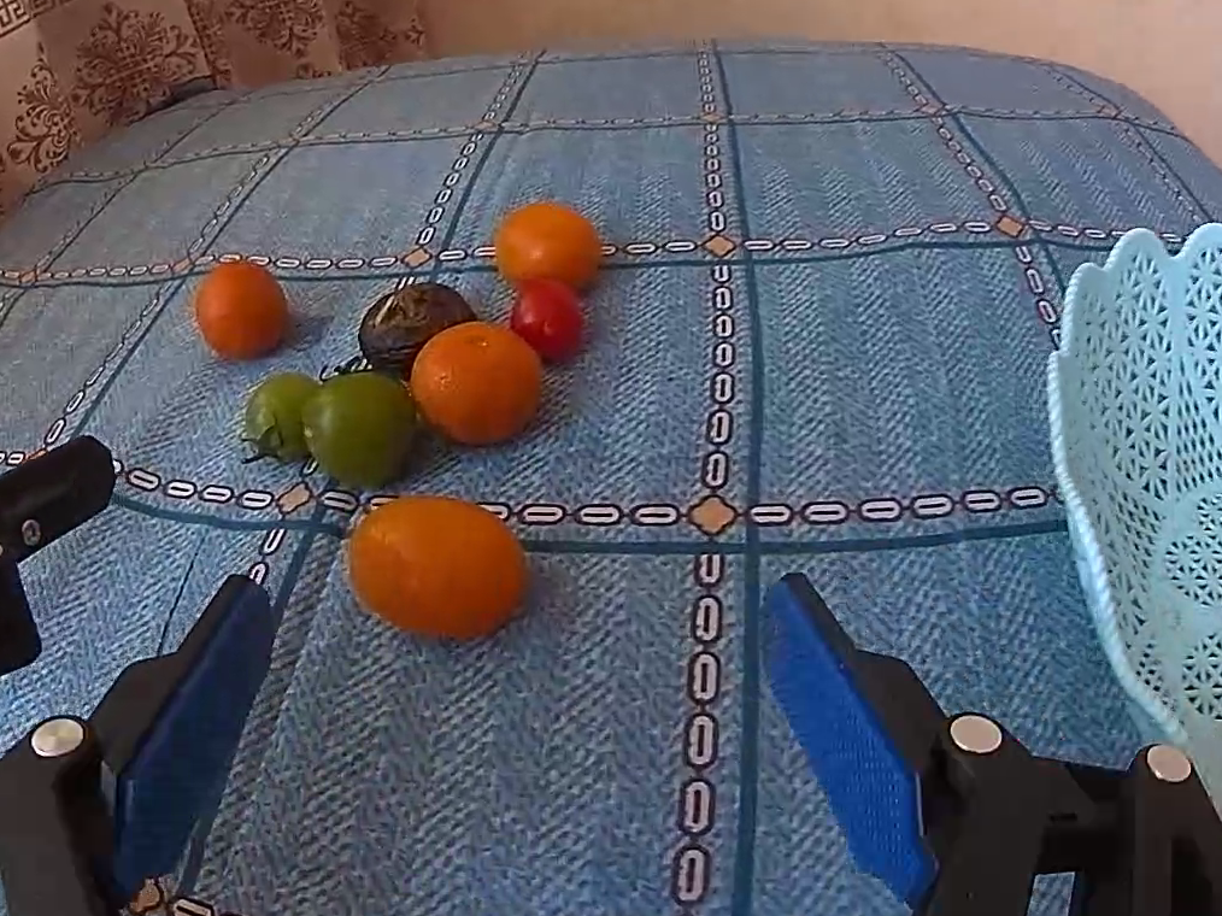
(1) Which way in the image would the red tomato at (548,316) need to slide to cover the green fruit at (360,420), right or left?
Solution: left
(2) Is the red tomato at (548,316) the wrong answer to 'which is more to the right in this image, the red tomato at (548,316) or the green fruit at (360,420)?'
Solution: no
